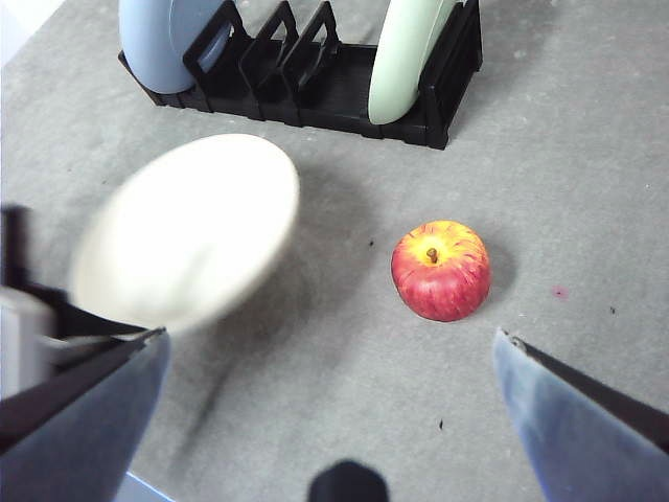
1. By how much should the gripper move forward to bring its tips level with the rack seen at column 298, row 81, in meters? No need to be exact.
approximately 0.43m
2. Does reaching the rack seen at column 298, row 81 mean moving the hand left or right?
left
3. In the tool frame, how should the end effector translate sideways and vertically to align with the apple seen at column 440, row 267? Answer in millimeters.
68mm right, 57mm down
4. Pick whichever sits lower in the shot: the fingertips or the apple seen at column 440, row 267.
the fingertips
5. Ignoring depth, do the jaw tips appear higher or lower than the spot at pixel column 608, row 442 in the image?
higher
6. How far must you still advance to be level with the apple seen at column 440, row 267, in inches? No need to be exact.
approximately 7in
